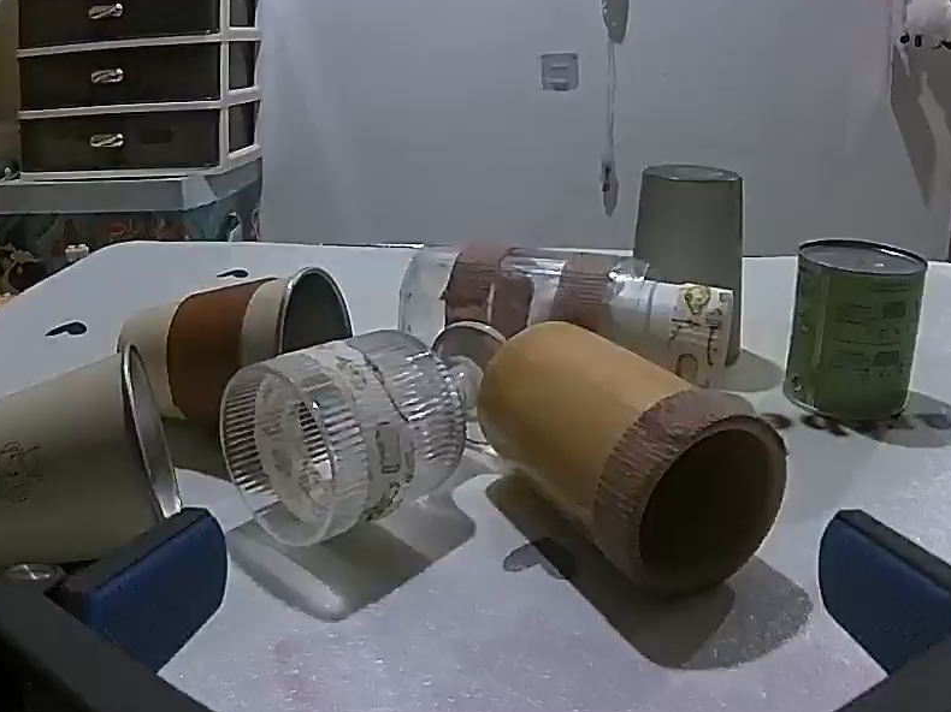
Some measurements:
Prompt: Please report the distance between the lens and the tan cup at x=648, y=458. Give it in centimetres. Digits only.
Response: 29.6

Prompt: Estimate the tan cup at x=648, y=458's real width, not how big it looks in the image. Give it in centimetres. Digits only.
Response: 6.6

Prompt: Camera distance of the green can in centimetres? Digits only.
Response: 44.8

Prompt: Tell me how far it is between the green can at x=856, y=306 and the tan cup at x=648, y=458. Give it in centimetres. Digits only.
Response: 20.8

